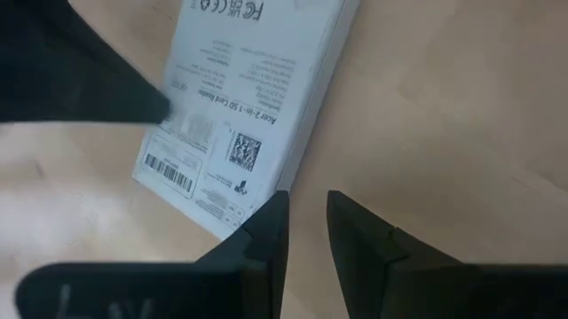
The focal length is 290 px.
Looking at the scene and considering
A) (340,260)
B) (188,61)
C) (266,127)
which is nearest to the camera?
(340,260)

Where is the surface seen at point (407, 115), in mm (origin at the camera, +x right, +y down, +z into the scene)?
(45, -16, 105)

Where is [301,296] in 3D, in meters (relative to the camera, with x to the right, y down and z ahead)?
(0.008, 0.060, 0.124)

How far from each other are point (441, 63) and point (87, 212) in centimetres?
23.5

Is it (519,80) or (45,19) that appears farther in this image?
(45,19)

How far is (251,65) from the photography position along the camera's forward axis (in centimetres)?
11.8

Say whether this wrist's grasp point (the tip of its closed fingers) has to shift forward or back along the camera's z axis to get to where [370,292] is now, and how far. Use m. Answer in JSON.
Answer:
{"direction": "back", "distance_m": 0.038}

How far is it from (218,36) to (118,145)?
11.2cm

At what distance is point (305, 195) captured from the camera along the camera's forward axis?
0.124 metres

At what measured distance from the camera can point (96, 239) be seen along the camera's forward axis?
0.656 feet

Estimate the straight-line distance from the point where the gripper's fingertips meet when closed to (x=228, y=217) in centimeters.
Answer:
3.7

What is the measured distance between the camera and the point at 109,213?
19.3 cm

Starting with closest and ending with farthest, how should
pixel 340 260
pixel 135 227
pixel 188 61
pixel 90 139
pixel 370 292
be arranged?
pixel 370 292, pixel 340 260, pixel 188 61, pixel 135 227, pixel 90 139

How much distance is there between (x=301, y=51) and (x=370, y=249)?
7.4cm

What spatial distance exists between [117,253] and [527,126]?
222 millimetres

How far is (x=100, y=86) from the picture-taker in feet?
0.385

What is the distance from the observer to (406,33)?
10.6cm

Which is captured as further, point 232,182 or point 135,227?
point 135,227

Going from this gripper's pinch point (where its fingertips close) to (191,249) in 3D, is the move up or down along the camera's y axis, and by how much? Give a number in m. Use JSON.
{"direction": "down", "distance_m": 0.031}

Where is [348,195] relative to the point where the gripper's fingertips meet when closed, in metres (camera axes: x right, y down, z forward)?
(0.015, -0.004, 0.006)

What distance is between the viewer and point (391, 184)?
10.7 centimetres

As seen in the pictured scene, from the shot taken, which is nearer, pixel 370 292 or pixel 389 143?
pixel 370 292

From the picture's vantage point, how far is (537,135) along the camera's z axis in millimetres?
87

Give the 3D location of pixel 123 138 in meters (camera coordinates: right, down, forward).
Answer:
(-0.104, -0.013, 0.186)

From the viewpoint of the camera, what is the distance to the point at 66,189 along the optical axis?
0.725 ft

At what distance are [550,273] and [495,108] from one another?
0.074 meters
